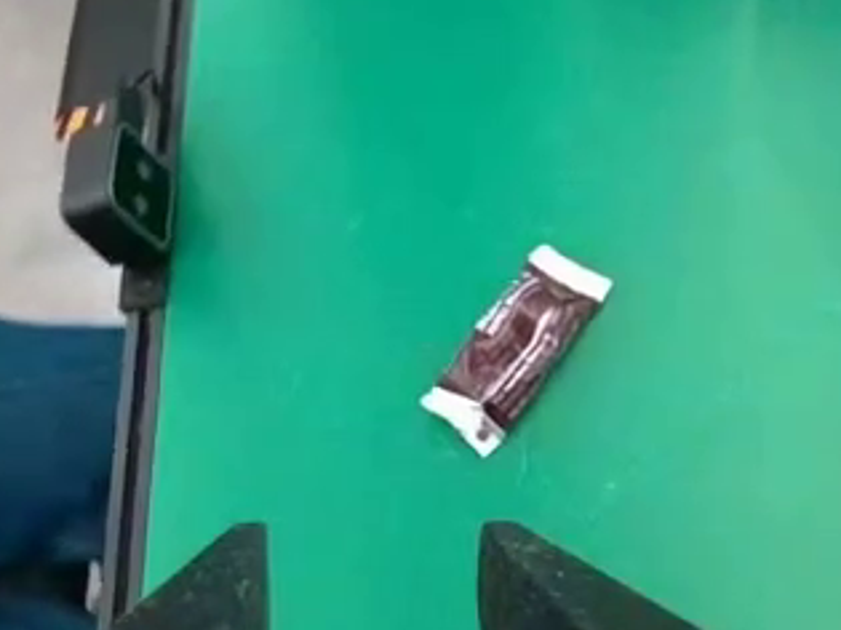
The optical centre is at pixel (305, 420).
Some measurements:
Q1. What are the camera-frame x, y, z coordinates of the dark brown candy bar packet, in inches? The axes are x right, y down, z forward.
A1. (2.5, -0.2, 12.2)

